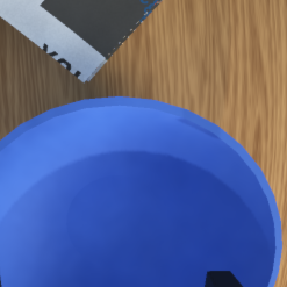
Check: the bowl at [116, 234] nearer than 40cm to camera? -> Yep.
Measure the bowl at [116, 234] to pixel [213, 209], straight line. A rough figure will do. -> From the bowl at [116, 234] to pixel [213, 209] it is 5cm.
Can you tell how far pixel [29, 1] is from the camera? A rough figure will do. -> The distance from the camera to pixel [29, 1] is 13cm.
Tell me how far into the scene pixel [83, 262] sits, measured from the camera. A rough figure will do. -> The range from the camera to pixel [83, 262] is 18cm.
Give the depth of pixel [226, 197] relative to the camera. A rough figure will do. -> The z-distance from the camera to pixel [226, 197] is 16cm.
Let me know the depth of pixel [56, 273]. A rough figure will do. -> The range from the camera to pixel [56, 273] is 17cm.
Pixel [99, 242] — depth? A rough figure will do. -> The depth of pixel [99, 242] is 18cm.
